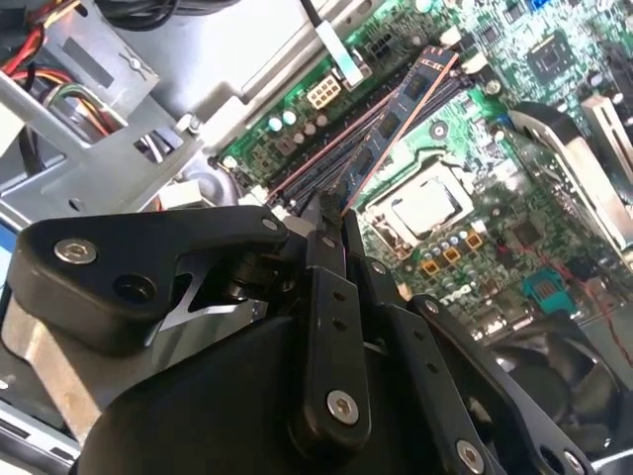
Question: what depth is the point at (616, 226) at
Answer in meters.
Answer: Approx. 0.201 m

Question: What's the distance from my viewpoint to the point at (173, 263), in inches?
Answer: Approx. 3.1 in

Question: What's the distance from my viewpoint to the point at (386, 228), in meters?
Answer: Approx. 0.282 m

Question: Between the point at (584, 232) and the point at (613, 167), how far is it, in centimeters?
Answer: Approx. 5.2 cm

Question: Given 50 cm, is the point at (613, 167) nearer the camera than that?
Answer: Yep

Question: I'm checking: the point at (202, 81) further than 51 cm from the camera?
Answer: Nope

